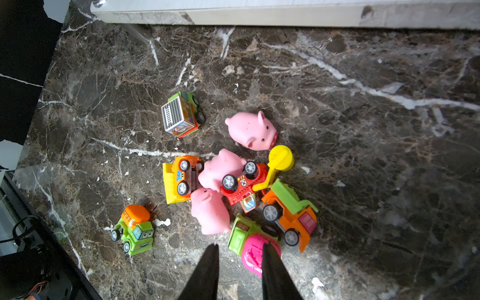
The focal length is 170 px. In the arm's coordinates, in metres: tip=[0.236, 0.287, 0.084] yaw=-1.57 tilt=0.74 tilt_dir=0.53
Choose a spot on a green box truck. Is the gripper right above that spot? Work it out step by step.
Green box truck: pixel (182, 114)
Going straight down, the gripper lands at: (268, 225)
Error right in the picture ≈ -0.079 m
Error up in the picture ≈ 0.099 m
Picture right, in the arm's axes = (cos(yaw), sin(yaw)) = (cos(-1.57), sin(-1.57)) = (0.001, -1.000)
Picture up, in the arm's axes = (-sin(yaw), cos(yaw)) = (1.000, 0.001)
Move = error right · picture right + error up · picture up = -0.079 · (0.001, -1.000) + 0.099 · (1.000, 0.001) = (0.099, 0.079) m
Target = tip + move = (0.236, 0.287) + (0.099, 0.079) = (0.335, 0.366) m
Distance to move = √(0.099² + 0.079²) = 0.127 m
Lined up (within 0.02 m)? 0.127 ≥ 0.02, so no
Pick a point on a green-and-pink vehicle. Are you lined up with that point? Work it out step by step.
Green-and-pink vehicle: pixel (249, 239)
Going straight down, the gripper lands at: (268, 225)
Error right in the picture ≈ -0.010 m
Error up in the picture ≈ -0.007 m
Picture right, in the arm's axes = (cos(yaw), sin(yaw)) = (cos(-1.57), sin(-1.57)) = (0.001, -1.000)
Picture up, in the arm's axes = (-sin(yaw), cos(yaw)) = (1.000, 0.001)
Move = error right · picture right + error up · picture up = -0.010 · (0.001, -1.000) + (-0.007) · (1.000, 0.001) = (-0.007, 0.010) m
Target = tip + move = (0.236, 0.287) + (-0.007, 0.010) = (0.229, 0.297) m
Distance to move = √((-0.007)² + 0.010²) = 0.012 m
Lined up (within 0.02 m)? 0.012 < 0.02, so yes
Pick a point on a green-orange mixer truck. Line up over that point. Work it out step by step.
Green-orange mixer truck: pixel (135, 228)
Going straight down, the gripper lands at: (268, 225)
Error right in the picture ≈ -0.153 m
Error up in the picture ≈ -0.015 m
Picture right, in the arm's axes = (cos(yaw), sin(yaw)) = (cos(-1.57), sin(-1.57)) = (0.001, -1.000)
Picture up, in the arm's axes = (-sin(yaw), cos(yaw)) = (1.000, 0.001)
Move = error right · picture right + error up · picture up = -0.153 · (0.001, -1.000) + (-0.015) · (1.000, 0.001) = (-0.015, 0.153) m
Target = tip + move = (0.236, 0.287) + (-0.015, 0.153) = (0.221, 0.440) m
Distance to move = √((-0.015)² + 0.153²) = 0.154 m
Lined up to begin with (within 0.02 m)? 0.154 ≥ 0.02, so no
